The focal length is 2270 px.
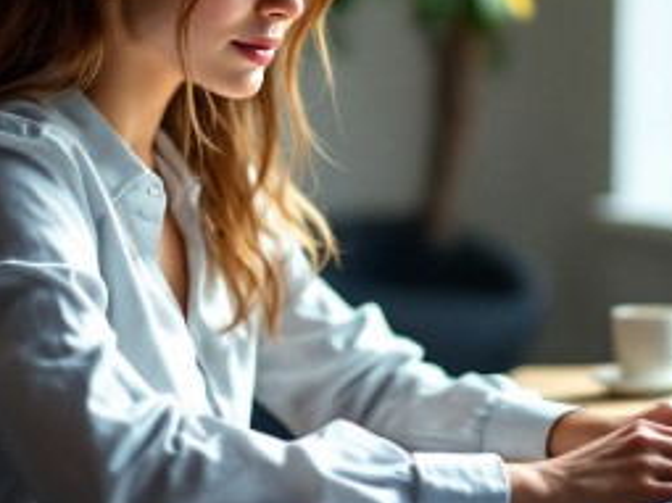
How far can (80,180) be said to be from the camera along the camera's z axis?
1704mm

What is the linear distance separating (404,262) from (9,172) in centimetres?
284

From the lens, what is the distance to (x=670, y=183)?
416cm

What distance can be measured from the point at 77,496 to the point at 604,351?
9.27 feet

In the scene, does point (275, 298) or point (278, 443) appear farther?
point (275, 298)

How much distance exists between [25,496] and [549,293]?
8.97 feet

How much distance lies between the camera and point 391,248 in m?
4.46

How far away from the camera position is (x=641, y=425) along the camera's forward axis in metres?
1.64

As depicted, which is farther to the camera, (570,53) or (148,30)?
(570,53)

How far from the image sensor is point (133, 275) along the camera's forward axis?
5.75 feet

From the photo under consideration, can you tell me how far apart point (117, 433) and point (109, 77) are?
457 millimetres

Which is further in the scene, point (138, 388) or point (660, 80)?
point (660, 80)

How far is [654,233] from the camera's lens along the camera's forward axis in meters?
3.93

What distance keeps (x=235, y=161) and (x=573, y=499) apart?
0.59m

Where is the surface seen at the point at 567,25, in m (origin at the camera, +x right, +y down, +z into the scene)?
(0.44, -0.43, 4.26)

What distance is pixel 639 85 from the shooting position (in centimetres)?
412

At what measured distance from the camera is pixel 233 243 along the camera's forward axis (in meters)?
2.00

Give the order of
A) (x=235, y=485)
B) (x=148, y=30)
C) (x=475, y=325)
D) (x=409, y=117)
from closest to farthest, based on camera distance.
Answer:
(x=235, y=485), (x=148, y=30), (x=475, y=325), (x=409, y=117)

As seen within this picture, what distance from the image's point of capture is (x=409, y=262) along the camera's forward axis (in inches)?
175

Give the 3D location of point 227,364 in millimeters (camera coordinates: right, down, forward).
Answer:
(-93, 98, 1964)

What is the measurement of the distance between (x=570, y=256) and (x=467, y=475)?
2.79 metres

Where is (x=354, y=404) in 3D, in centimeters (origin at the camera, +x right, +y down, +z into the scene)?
(2, 14, 205)

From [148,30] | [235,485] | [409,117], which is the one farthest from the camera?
[409,117]
